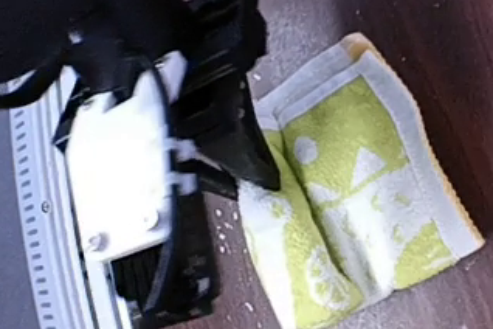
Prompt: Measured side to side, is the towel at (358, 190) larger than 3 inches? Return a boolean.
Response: true

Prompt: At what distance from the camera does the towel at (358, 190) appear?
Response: It's roughly 10.3 inches from the lens.

